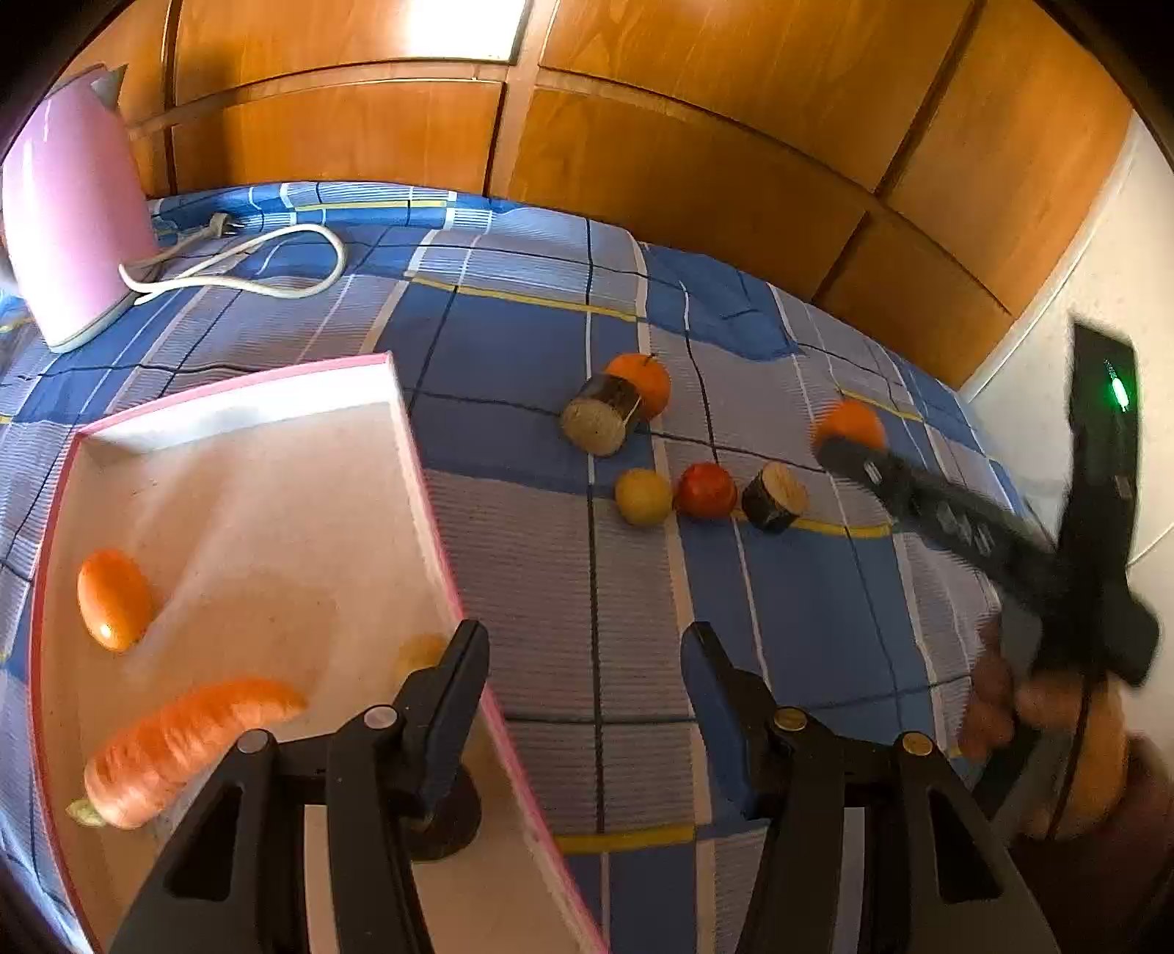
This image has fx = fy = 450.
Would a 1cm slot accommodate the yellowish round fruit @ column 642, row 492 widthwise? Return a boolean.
false

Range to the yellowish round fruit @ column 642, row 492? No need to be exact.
20cm

